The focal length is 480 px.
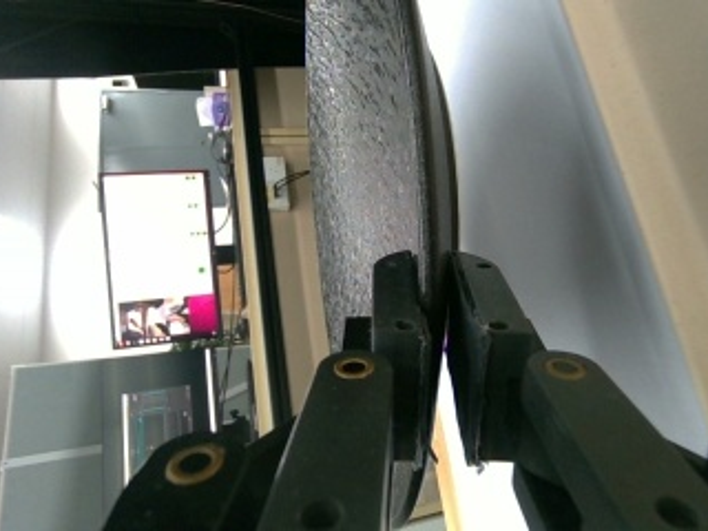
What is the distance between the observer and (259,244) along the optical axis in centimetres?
113.4

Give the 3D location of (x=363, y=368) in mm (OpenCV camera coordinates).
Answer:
(2, 15, 72)

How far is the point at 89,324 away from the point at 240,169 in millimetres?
2232

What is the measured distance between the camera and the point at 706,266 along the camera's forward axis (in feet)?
0.41

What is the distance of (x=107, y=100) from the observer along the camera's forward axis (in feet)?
11.12

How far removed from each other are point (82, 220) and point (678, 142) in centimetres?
355.6

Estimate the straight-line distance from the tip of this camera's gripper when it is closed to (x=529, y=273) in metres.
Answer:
0.12

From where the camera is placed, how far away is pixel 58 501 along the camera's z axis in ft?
5.44

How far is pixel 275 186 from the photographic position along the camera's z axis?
148.5cm

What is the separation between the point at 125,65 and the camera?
1.11m

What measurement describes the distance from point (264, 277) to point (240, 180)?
0.37 m

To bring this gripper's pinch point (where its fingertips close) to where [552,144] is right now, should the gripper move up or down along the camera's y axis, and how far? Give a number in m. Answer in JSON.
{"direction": "up", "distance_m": 0.057}

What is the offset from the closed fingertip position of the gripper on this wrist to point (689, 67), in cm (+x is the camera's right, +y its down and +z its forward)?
(7.6, -6.2, 1.4)

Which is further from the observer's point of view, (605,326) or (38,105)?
(38,105)

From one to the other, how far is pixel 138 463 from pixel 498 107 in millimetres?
1578

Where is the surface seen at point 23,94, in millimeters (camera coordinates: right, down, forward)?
(-2093, -1089, 3162)

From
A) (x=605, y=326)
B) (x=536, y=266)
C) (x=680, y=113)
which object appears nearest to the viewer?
(x=680, y=113)

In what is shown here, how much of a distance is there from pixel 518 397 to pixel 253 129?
4.175 feet

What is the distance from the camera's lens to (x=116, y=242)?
154.6 cm

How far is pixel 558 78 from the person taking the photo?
0.605ft

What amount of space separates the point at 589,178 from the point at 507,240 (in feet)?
0.21

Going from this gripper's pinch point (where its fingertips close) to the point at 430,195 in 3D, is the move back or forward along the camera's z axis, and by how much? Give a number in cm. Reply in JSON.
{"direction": "back", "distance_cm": 1.9}

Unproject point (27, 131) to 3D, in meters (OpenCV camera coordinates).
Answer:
(-2.039, -0.839, 3.121)

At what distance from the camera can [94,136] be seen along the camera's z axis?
3.33 metres

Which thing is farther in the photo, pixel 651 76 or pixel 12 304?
pixel 12 304

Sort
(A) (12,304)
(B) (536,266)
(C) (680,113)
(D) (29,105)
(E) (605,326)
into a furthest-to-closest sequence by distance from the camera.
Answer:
(D) (29,105) → (A) (12,304) → (B) (536,266) → (E) (605,326) → (C) (680,113)

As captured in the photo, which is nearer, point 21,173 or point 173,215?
point 173,215
